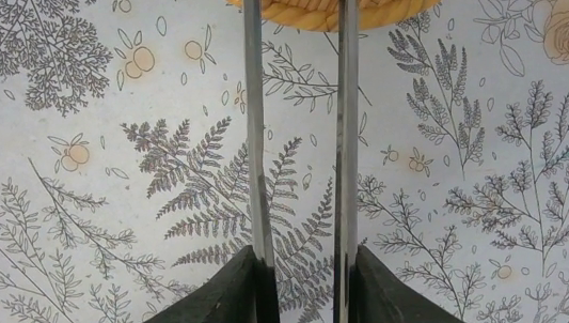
- Please tell me the depth of point (274, 110) as seen from the camera. Measure in centimeters.
- about 24.0 cm
- Guess how far point (493, 241) is from the lens. Measure in centimeters.
- about 26.9 cm
- What's the depth to point (495, 241) in centimeters?
- about 26.9 cm
- How far from the camera would you say point (285, 208) is in centimeters?
- about 25.6 cm
- What's the 3D distance point (274, 110) to point (490, 313) in centimeters?
- about 19.1 cm
- Work out how far point (445, 244) is from the camera's viewpoint. Measure in centimeters.
- about 26.8 cm
